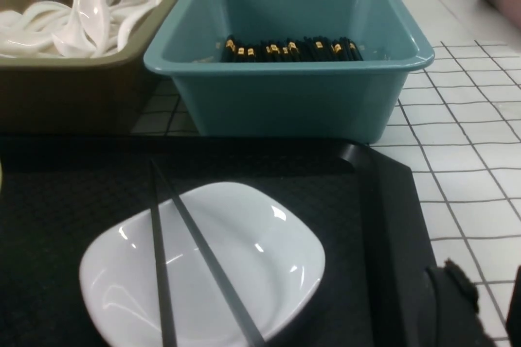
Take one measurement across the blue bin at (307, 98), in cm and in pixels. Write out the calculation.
True size ≈ 19.7 cm
Edge pixels: (152, 71), (411, 71)
Apparent size = 411 − 152 = 259 px
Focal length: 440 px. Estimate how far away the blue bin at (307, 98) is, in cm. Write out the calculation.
Distance from the camera = focal length × true size / apparent size = 440 × 19.7 / 259 = 33.5 cm
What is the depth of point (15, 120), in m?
0.393
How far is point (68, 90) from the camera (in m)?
0.365
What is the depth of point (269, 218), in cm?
29.3
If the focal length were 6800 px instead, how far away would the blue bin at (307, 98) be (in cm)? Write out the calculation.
Distance from the camera = focal length × true size / apparent size = 6800 × 19.7 / 259 = 517.2 cm
